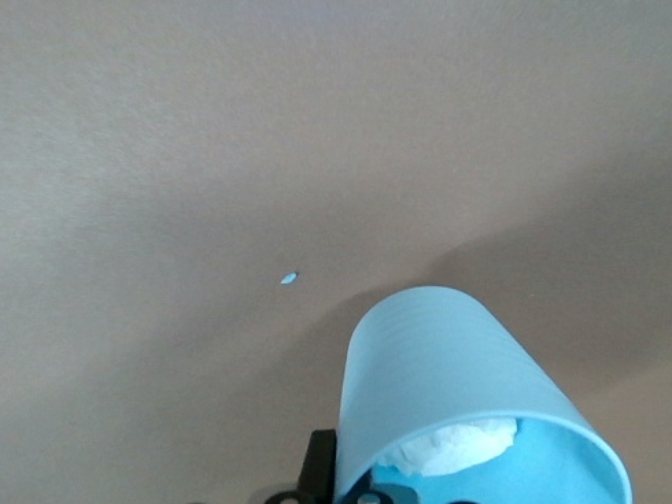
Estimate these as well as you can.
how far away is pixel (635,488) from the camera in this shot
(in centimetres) Approximately 24.0 cm.
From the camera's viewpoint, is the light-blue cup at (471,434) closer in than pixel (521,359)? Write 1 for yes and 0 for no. 0
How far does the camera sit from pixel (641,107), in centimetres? Approximately 18.5 cm.
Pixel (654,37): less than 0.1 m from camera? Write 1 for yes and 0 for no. 0
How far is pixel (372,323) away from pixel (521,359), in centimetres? Approximately 5.5 cm.
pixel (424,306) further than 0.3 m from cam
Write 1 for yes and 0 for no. 0
